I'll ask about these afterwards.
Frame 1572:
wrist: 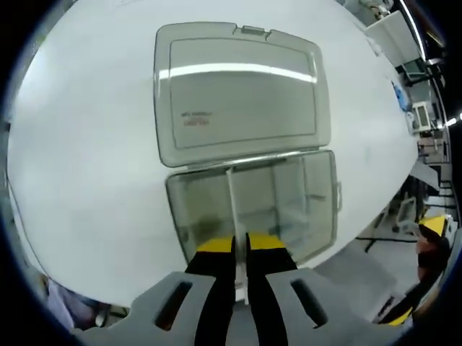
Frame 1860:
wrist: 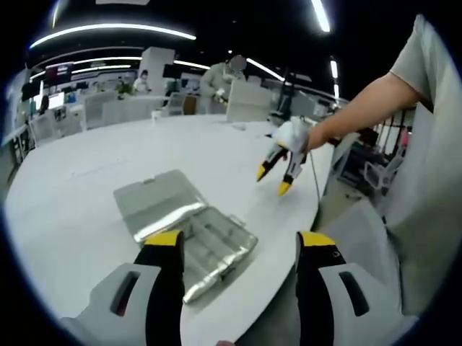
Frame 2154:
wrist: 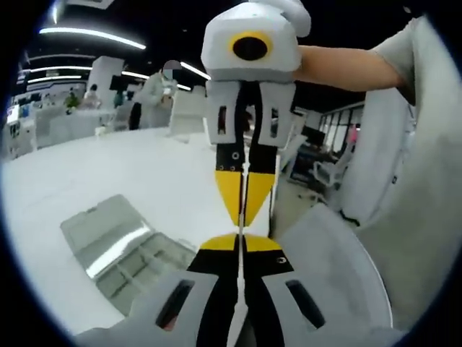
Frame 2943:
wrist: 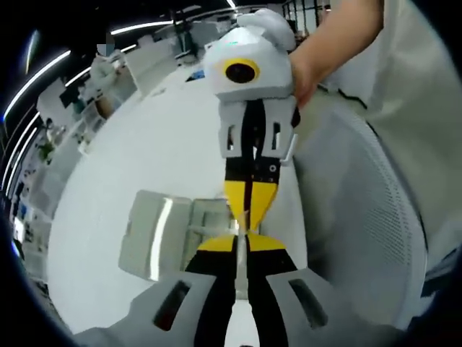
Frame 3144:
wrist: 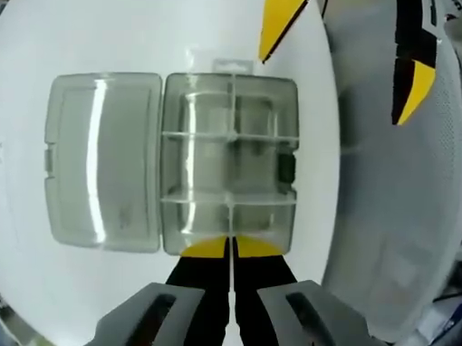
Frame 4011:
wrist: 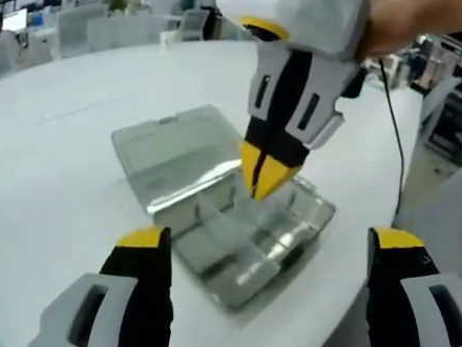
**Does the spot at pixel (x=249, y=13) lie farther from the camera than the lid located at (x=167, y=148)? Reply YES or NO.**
NO

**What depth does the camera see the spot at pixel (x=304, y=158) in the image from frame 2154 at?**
287.4 centimeters

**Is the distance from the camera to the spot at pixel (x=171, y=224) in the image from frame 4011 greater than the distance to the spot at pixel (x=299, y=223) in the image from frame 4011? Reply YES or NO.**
NO

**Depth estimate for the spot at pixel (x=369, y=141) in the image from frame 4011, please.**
46.0 centimeters

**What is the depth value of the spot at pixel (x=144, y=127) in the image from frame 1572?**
12.8 centimeters

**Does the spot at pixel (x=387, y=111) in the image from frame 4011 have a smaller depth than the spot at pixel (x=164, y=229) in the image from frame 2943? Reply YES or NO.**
NO

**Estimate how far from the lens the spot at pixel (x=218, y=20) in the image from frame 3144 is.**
18.5 centimeters

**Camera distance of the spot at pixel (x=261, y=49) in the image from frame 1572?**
10.6 centimeters

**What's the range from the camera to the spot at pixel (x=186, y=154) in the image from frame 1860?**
57.2 centimeters

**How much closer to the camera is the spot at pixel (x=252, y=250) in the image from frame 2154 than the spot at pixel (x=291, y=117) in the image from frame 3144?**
8.4 centimeters

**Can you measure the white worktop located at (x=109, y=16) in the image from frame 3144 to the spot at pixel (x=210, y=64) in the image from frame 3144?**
19.1 centimeters

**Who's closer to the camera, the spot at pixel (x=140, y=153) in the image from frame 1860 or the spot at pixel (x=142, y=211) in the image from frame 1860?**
The spot at pixel (x=142, y=211) in the image from frame 1860

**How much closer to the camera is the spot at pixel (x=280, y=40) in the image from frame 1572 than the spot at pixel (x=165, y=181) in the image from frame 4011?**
14.4 centimeters

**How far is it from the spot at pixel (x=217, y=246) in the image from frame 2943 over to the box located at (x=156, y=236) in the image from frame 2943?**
20.4 centimeters

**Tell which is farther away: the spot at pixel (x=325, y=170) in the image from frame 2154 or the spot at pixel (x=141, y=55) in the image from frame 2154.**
The spot at pixel (x=141, y=55) in the image from frame 2154

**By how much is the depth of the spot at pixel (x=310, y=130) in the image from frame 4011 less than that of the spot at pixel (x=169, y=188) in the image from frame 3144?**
3.4 centimeters

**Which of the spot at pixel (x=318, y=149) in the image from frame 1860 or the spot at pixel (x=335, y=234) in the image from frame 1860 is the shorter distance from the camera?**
The spot at pixel (x=335, y=234) in the image from frame 1860

